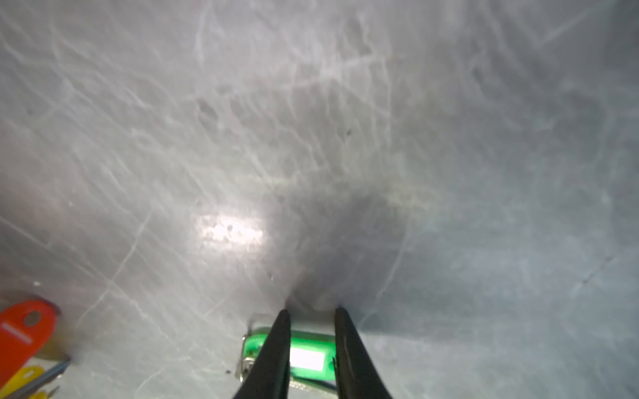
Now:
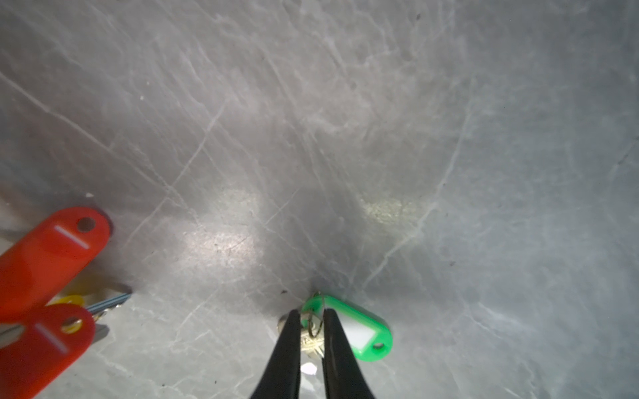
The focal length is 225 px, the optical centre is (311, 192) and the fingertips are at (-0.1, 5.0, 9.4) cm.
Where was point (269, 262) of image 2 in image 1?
[211, 347]
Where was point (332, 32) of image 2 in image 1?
[254, 147]
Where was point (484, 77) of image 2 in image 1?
[426, 194]
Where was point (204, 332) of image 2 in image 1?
[159, 397]
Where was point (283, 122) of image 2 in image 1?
[211, 230]
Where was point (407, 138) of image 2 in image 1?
[342, 249]
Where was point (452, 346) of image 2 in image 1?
out of view
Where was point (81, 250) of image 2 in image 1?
[25, 345]
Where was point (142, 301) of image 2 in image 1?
[99, 369]
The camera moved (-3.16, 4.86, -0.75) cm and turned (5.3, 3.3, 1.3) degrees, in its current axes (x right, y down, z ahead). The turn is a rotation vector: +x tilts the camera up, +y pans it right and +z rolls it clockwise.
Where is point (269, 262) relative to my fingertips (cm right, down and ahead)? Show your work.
Same point in image 1: (211, 347)
Lens distortion: small
With the camera's turn undone = (211, 347) rotated by (-5.3, -3.3, -1.3) degrees = (191, 388)
Parallax in y = 388 - 262 = 126 px
Pixels from centre = 388 - 192 = 196 px
Depth = (focal length * move down - pixels from centre * move ahead) / parallax = (225 * 4.86 - 196 * (-0.75)) / 126 = (1093.5 - (-147)) / 126 = 1240.5 / 126 = 9.8 cm
Right of the camera: about -1.9 cm
Down from the camera: about 2.9 cm
From the fingertips = (right, down, depth) - fingertips = (-1.9, 2.9, 9.8) - (-0.1, 5.0, 9.4) = (-1.8, -2.1, 0.4) cm
Between the fingers? maybe
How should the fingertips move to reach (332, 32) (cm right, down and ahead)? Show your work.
Same point in image 1: (254, 147)
Lens distortion: small
With the camera's turn undone = (254, 147) rotated by (-5.3, -3.3, -1.3) degrees = (240, 169)
Parallax in y = 169 - 32 = 137 px
Pixels from centre = 169 - 192 = -23 px
Depth = (focal length * move down - pixels from centre * move ahead) / parallax = (225 * 4.86 - (-23) * (-0.75)) / 137 = (1093.5 - 17.25) / 137 = 1076.25 / 137 = 7.9 cm
Right of the camera: about 0.7 cm
Down from the camera: about -5.3 cm
From the fingertips = (right, down, depth) - fingertips = (0.7, -5.3, 7.9) - (-0.1, 5.0, 9.4) = (0.8, -10.3, -1.5) cm
Between the fingers? no
